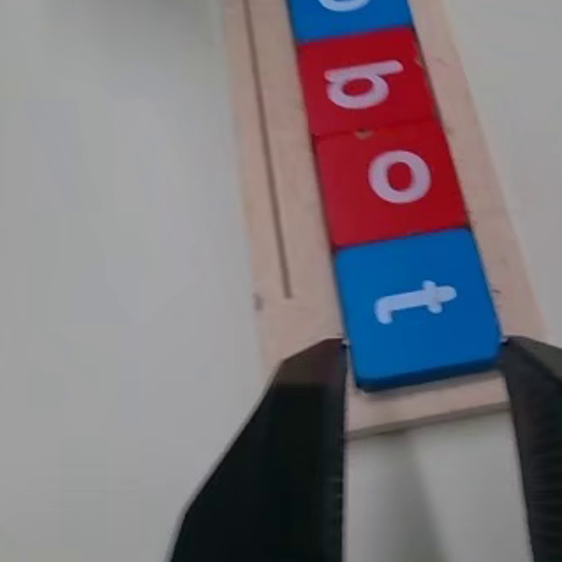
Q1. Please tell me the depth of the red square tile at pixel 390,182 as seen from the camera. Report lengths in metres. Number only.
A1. 0.162

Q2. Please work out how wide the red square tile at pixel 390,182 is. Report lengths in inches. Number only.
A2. 1.2

